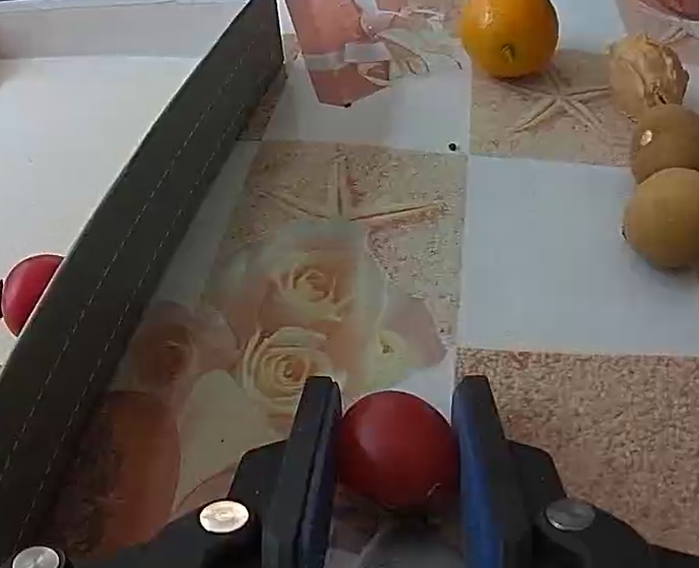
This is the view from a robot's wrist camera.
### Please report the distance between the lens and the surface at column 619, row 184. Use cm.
16.8 cm

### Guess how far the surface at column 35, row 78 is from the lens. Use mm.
225 mm

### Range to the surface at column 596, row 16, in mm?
229 mm

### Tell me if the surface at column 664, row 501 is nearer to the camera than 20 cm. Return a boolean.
true

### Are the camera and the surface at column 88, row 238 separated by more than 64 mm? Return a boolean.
true

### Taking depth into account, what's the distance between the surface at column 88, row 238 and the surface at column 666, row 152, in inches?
5.6 in

